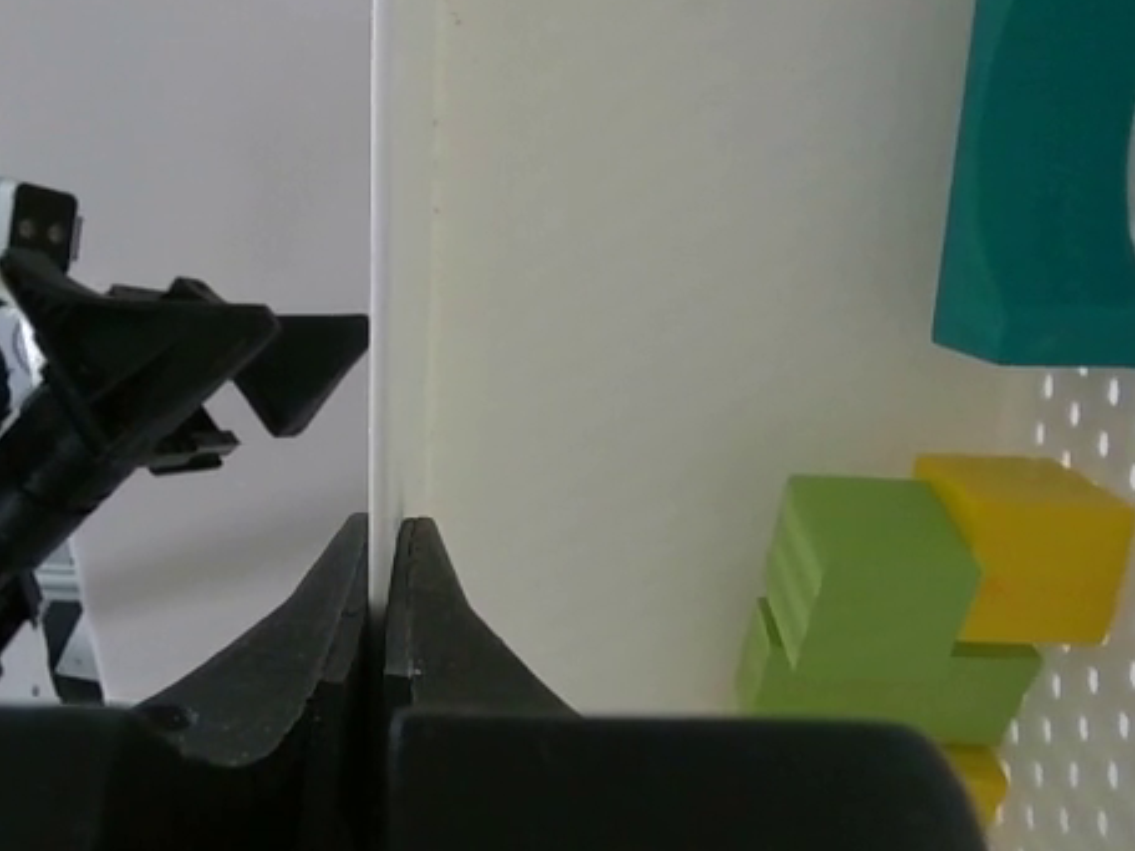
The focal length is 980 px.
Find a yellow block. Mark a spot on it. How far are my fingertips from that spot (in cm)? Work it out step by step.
Where the fingertips would meet: at (391, 536), depth: about 14.9 cm
Yellow block: at (1046, 531), depth: about 17.8 cm
Forward = object depth - fingertip depth = 17.8 - 14.9 = 2.9 cm
Right of the fingertips: about 11.9 cm
Down from the fingertips: about 0.3 cm
Total distance = sqrt(forward^2 + right^2 + down^2) = sqrt(2.9^2 + 11.9^2 + 0.3^2) = 12.3 cm
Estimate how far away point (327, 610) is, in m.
0.102
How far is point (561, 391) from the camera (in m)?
0.195
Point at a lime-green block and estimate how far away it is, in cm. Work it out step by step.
Location: (874, 573)
Edges: (870, 677), (876, 478)
Size in pixels = sqrt((876 - 870)^2 + (677 - 478)^2) = 199 px
Physical size: about 4.0 cm
Depth = focal length * physical size / size in pixels = 980 * 4.0 / 199 = 19.7 cm
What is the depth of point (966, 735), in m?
0.205
